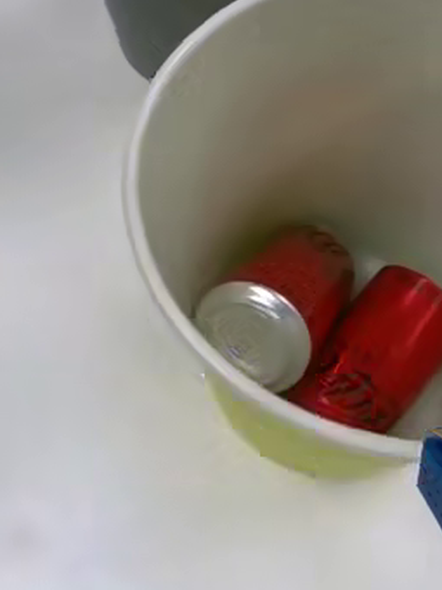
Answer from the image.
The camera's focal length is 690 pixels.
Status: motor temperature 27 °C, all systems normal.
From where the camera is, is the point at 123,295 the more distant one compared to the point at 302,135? Yes.
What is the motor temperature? The motor temperature is 27 °C.
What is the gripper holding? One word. Nothing
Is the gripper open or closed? It can't be told from this view, as no gripper jaws are clearly visible.
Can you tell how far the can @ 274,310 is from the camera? Roughly 0.36 meters.
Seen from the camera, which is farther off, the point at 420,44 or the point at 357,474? The point at 357,474, it's more distant.
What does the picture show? Two red cans lie in the bottom of a round container with a white rim and a yellow-green outside, on a pale surface.
